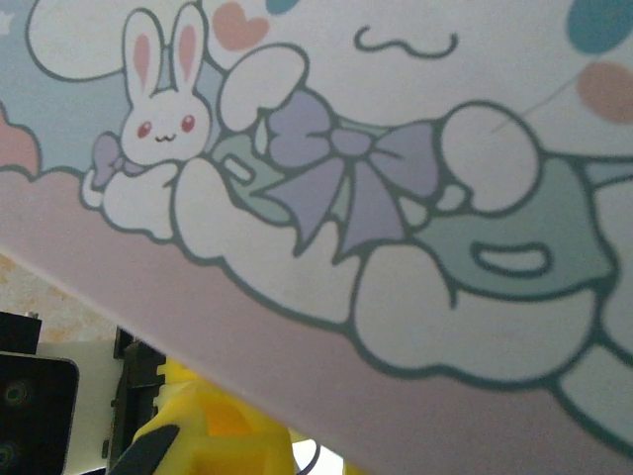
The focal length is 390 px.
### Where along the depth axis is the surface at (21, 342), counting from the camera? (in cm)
13.0cm

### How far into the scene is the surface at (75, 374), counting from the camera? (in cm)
14.0cm

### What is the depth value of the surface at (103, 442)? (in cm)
15.0cm

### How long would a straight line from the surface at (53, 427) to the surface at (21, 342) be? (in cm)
3.0cm

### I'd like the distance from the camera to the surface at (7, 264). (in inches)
20.6in

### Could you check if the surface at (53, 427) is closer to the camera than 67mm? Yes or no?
no

